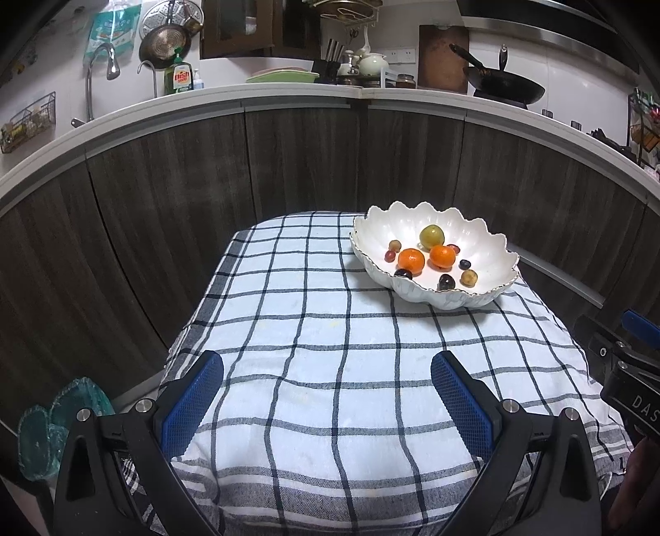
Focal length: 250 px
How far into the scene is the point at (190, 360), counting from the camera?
about 10.2 inches
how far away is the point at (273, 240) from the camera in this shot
about 19.2 inches
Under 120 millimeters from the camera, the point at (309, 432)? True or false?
false
